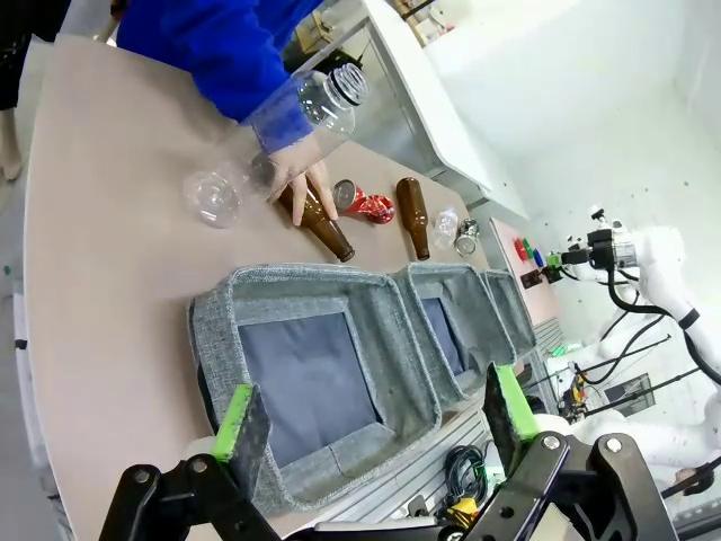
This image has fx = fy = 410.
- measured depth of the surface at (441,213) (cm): 107.2
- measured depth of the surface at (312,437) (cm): 43.2
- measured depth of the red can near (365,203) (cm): 67.3
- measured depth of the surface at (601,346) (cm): 182.9
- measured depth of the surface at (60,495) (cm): 21.5
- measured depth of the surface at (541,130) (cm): 299.6
